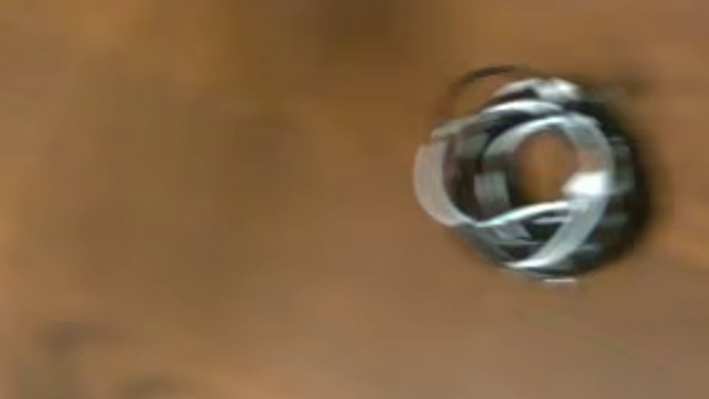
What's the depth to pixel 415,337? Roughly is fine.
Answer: 48 centimeters
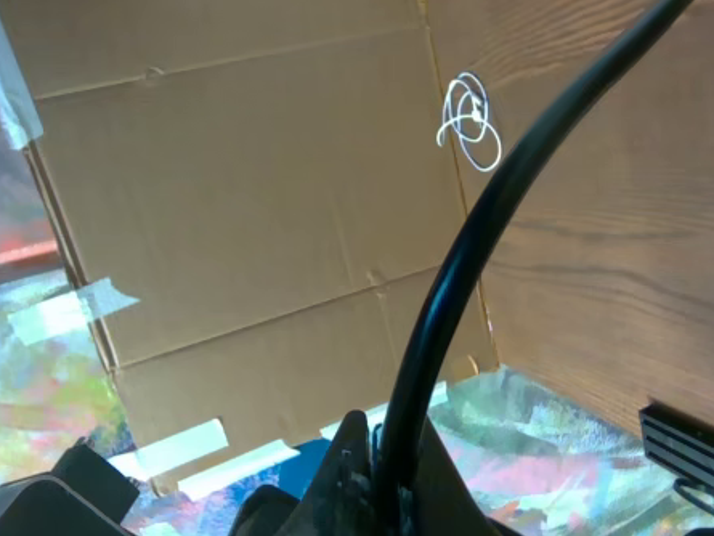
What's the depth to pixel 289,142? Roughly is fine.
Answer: 78 centimeters
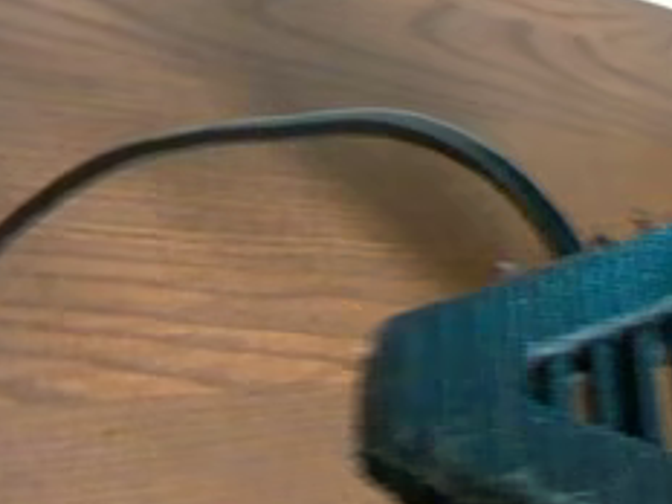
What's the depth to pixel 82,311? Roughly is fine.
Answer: 49 centimeters
